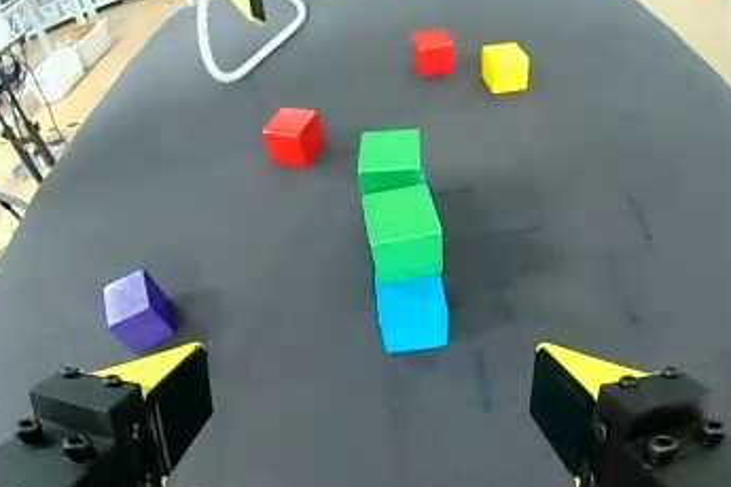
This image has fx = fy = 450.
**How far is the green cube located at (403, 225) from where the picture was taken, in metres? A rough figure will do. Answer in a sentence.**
The distance from the camera to the green cube located at (403, 225) is 0.19 metres.

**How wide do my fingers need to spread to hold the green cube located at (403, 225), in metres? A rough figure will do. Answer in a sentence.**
To grasp the green cube located at (403, 225), the gripper must open about 0.03 metres.

